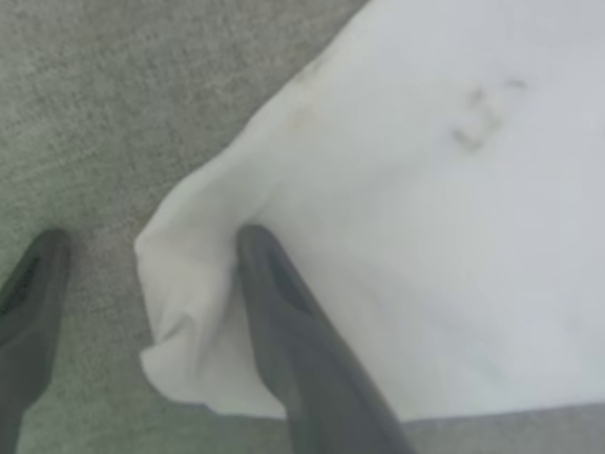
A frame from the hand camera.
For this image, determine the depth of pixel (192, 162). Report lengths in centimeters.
8.7
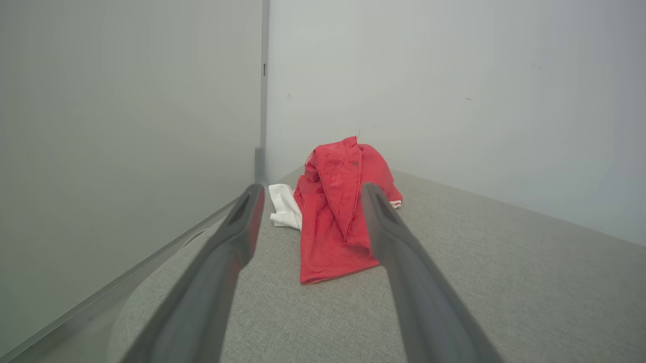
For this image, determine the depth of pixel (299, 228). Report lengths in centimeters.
33.2
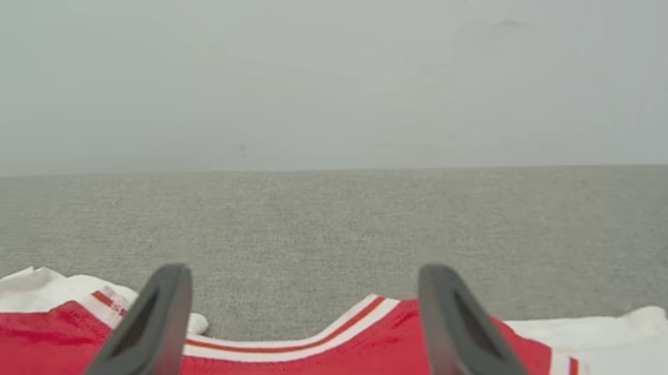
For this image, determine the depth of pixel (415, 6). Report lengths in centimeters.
55.5
